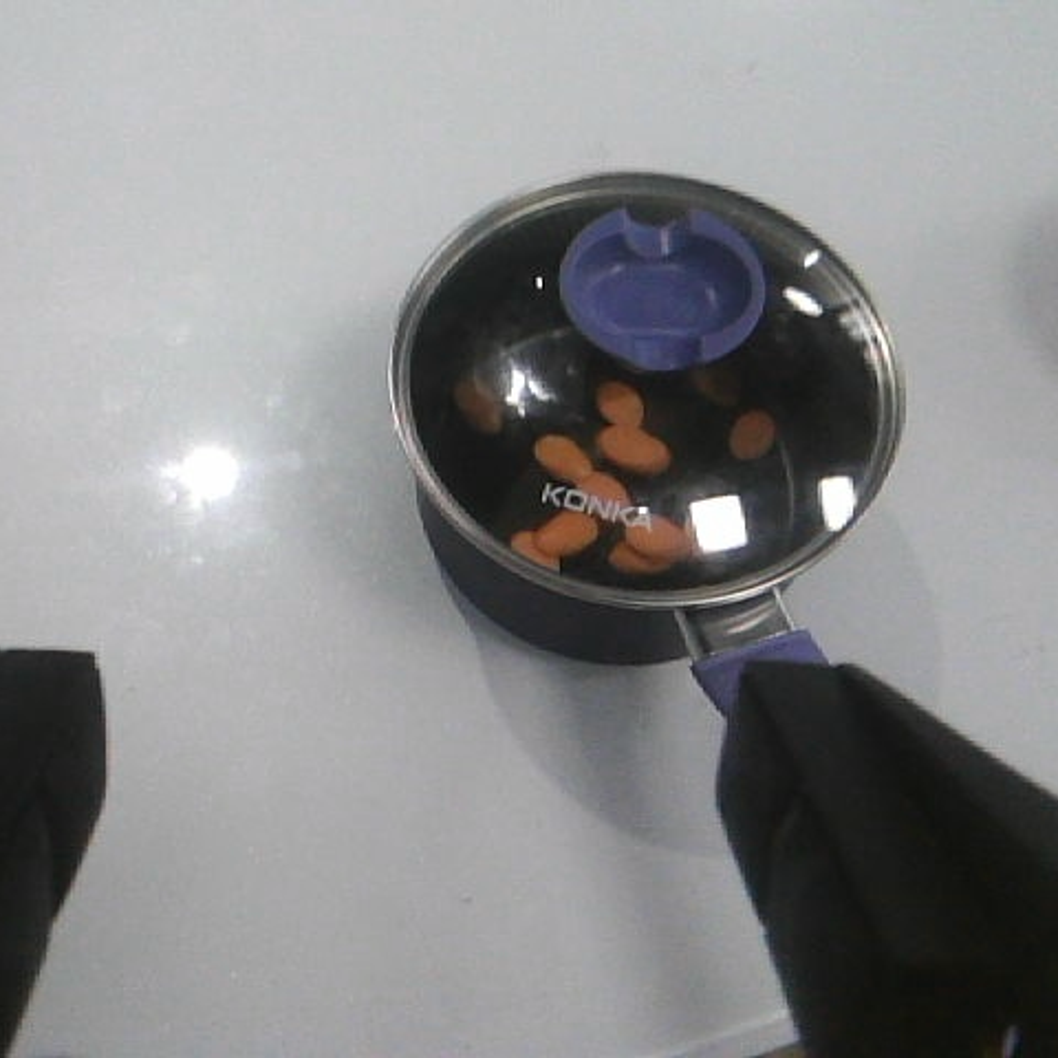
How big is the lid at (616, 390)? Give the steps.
Physical size ≈ 17.0 cm
Edges: (393, 390), (900, 390)
Size in pixels = 900 - 393 = 507 px
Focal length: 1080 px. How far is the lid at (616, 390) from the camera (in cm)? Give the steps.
Distance = focal length × physical size / size in pixels = 1080 × 17.0 / 507 = 36.2 cm
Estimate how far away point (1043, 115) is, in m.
0.534
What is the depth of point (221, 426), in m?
0.478
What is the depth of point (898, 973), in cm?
7.2
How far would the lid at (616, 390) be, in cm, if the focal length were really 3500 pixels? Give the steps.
Distance = focal length × physical size / size in pixels = 3500 × 17.0 / 507 = 117.4 cm
